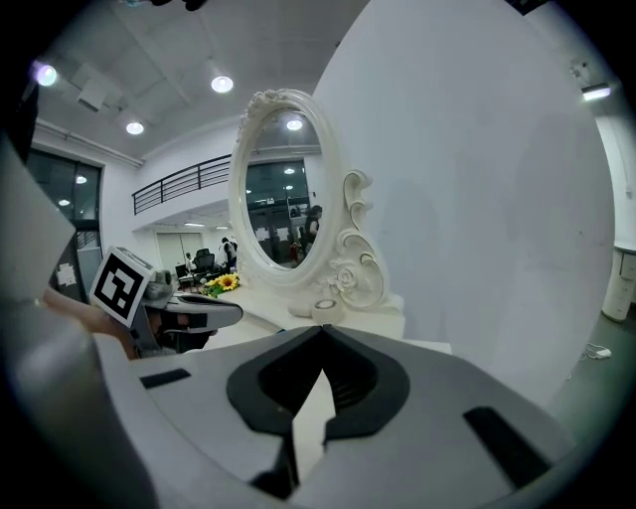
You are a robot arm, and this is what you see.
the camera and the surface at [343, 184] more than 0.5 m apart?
No

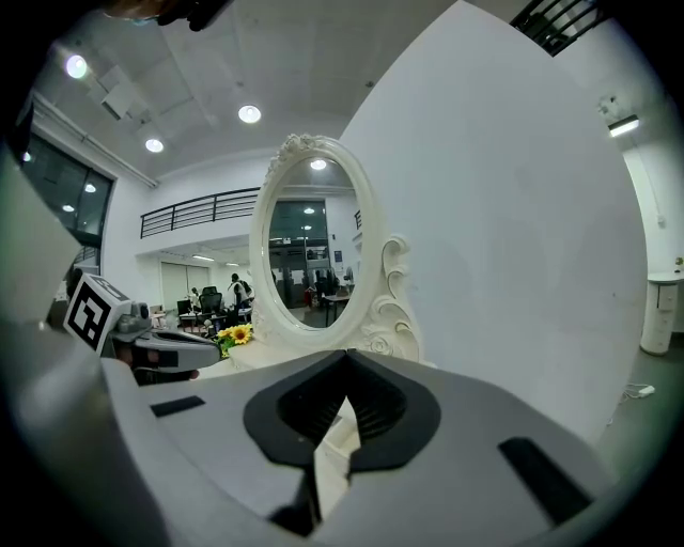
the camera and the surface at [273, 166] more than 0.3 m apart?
Yes

